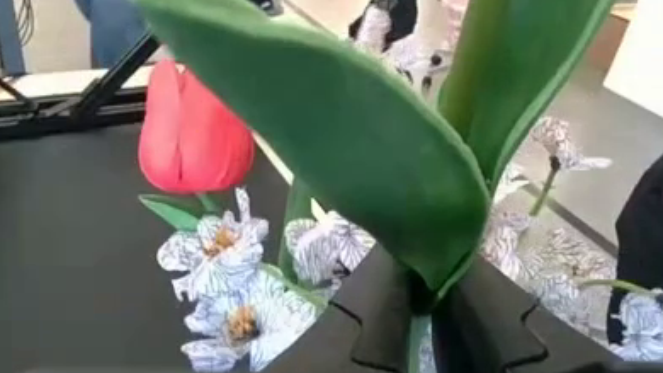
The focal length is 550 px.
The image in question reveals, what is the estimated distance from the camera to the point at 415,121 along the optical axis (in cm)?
7.4

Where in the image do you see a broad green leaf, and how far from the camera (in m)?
(315, 113), 0.073 m

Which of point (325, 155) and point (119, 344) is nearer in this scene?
point (325, 155)

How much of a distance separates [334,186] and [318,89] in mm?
15

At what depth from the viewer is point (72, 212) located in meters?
0.604

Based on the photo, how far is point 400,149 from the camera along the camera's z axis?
0.249 ft

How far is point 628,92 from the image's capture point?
3.363 m

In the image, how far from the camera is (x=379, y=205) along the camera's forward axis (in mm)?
81

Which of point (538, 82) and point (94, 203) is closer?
point (538, 82)

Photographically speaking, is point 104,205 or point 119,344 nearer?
point 119,344

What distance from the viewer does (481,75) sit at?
0.091 metres

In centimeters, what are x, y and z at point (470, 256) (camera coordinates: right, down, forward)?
(2.2, 1.1, 8.7)

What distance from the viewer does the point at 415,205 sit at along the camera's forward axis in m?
0.081

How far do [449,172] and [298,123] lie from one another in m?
0.023

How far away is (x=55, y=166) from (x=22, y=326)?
243 mm

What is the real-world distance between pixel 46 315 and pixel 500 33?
504 mm

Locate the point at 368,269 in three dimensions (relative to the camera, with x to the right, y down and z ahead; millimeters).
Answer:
(6, 13, 87)

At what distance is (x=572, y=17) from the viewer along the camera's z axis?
86 millimetres
